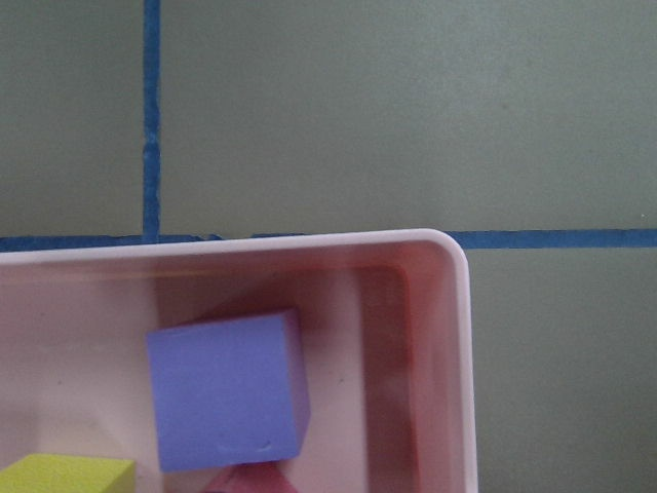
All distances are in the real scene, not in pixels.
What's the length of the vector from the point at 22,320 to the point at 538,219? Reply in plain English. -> distance from the point at 22,320 to the point at 538,219 is roughly 0.302 m
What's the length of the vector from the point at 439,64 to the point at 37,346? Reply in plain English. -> distance from the point at 439,64 to the point at 37,346 is roughly 0.284 m
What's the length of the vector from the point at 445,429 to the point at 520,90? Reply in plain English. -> distance from the point at 445,429 to the point at 520,90 is roughly 0.192 m
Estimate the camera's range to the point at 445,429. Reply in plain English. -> The point at 445,429 lies at roughly 0.192 m from the camera.
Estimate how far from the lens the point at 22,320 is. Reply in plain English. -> The point at 22,320 is at a depth of 0.275 m.
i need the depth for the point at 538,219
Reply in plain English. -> From where the picture was taken, the point at 538,219 is about 0.267 m away.
